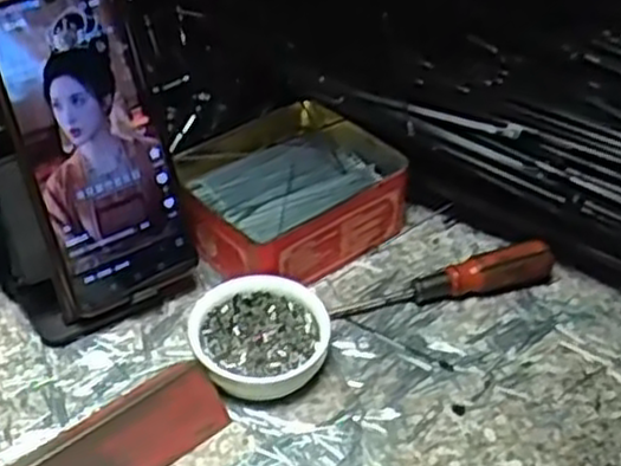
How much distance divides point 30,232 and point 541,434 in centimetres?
27.9

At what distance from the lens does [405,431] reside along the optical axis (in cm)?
43.6

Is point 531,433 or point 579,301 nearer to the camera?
point 531,433

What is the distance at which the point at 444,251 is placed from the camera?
0.543 meters

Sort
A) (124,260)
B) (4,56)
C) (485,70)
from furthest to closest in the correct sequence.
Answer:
(485,70) → (124,260) → (4,56)

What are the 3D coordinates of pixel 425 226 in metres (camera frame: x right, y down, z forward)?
(0.072, -0.004, 0.557)

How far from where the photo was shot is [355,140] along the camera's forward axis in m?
0.568

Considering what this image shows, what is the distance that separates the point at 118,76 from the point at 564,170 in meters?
0.250

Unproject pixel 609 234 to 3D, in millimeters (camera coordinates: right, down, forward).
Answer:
(162, 1, 489)

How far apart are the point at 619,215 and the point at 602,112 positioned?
0.058 metres

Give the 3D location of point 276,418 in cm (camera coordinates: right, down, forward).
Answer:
(-1.7, 9.4, 43.9)

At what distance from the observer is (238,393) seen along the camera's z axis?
44.0 centimetres

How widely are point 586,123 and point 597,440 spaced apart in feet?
0.578

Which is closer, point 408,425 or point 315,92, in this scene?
point 408,425

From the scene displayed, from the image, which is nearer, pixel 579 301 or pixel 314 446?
pixel 314 446

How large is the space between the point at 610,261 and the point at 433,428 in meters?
0.148

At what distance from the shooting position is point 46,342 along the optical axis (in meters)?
0.473

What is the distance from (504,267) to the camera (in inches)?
19.83

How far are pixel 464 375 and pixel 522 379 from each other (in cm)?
3.0

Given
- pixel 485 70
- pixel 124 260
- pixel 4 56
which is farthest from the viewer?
pixel 485 70

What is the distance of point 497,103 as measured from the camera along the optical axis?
1.729 ft

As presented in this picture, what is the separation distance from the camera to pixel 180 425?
41.8 cm

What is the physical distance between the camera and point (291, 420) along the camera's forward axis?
439mm
